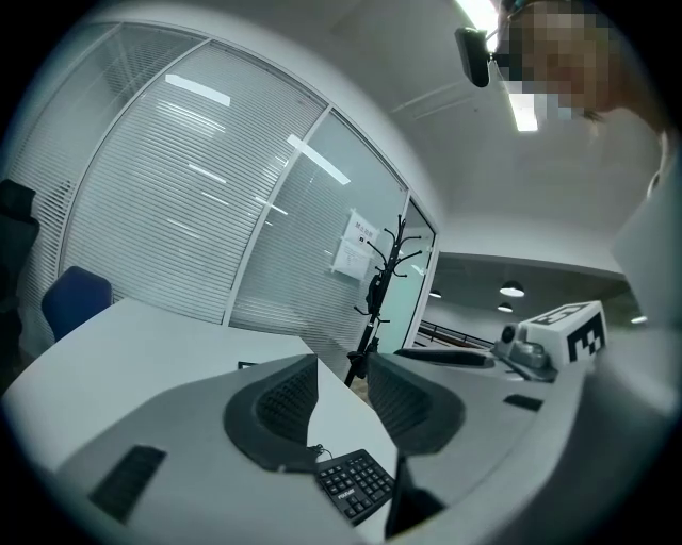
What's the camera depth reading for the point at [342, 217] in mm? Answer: 1077 mm.
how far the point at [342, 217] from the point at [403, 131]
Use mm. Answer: 1420 mm.
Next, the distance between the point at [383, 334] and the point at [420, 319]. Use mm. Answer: 598 mm.
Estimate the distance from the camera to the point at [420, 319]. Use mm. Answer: 1973 mm.
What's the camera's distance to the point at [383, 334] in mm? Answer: 1802 mm.
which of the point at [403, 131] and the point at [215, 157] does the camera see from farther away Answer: The point at [403, 131].
